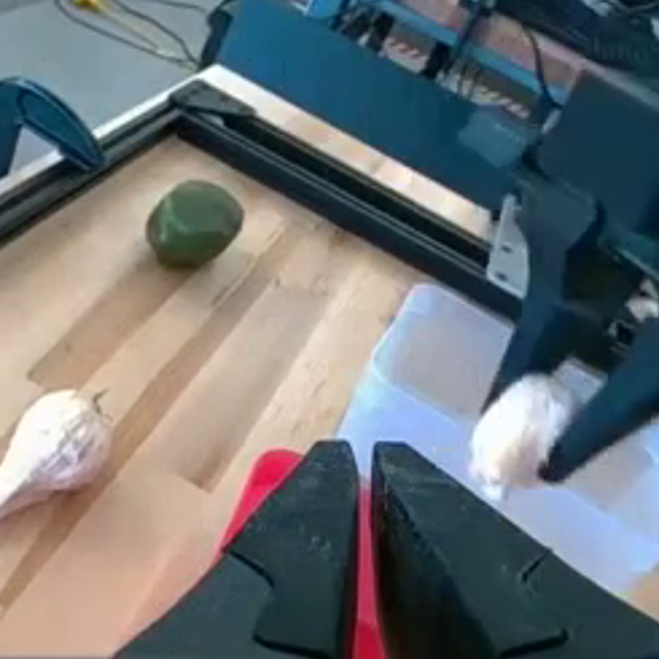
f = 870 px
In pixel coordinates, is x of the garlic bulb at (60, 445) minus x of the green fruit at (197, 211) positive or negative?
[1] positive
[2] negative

2

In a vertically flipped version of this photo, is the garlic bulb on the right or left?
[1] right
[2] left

2

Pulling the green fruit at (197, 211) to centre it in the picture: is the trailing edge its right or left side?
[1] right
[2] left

2

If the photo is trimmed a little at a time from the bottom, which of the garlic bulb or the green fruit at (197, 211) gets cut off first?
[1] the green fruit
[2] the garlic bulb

2

